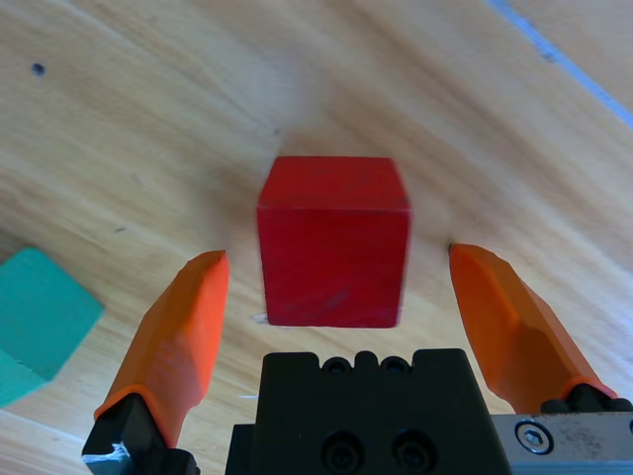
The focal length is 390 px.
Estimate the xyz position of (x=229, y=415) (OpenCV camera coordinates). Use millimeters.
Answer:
(-46, 93, 207)

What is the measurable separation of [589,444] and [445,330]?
0.10m

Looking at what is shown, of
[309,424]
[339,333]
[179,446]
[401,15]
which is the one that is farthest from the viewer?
[179,446]

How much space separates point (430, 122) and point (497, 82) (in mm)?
22

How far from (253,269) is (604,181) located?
5.11 inches

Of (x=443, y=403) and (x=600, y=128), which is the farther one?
(x=600, y=128)

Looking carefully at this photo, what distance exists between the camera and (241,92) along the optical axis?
0.400ft

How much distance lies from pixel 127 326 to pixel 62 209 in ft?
0.20

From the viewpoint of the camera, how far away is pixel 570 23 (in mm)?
108

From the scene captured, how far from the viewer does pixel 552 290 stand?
0.510 feet

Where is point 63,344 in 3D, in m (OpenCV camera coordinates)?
(-0.096, 0.040, 0.147)

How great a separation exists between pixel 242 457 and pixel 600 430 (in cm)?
6.6

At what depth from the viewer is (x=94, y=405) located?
0.21 m

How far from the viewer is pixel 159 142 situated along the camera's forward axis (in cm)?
13.2

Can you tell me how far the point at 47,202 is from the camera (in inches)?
5.72

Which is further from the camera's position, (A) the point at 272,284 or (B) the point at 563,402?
(A) the point at 272,284

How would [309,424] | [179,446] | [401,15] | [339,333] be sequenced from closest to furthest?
[309,424] < [401,15] < [339,333] < [179,446]

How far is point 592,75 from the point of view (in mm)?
115

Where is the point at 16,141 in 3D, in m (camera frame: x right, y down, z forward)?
(-0.104, -0.035, 0.133)

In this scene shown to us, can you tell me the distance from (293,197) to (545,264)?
0.353 ft

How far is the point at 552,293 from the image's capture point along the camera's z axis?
15.6 cm

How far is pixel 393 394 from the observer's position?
2.81 inches

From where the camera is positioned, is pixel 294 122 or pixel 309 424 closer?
pixel 309 424
